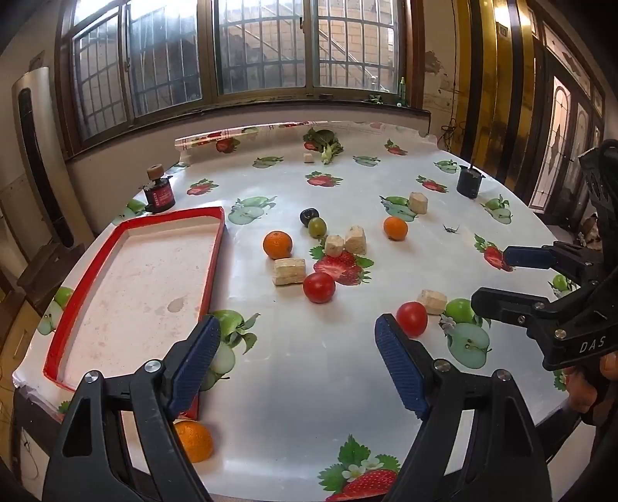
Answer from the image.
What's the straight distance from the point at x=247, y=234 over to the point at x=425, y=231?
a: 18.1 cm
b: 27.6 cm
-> b
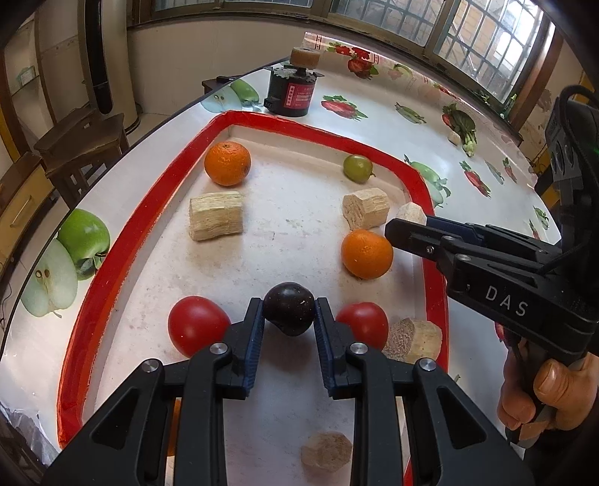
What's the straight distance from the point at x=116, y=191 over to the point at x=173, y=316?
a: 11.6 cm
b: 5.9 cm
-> a
